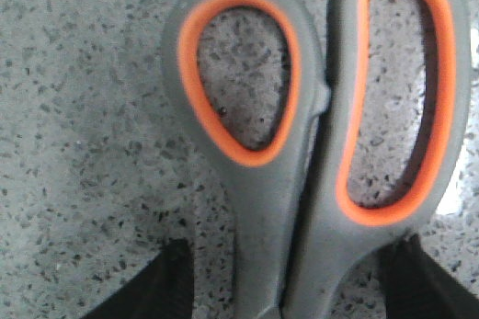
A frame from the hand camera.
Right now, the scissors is 8 mm from the gripper tips.
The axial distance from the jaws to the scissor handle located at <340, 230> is 6 mm.
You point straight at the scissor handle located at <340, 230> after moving 12 mm to the right and 9 mm up.
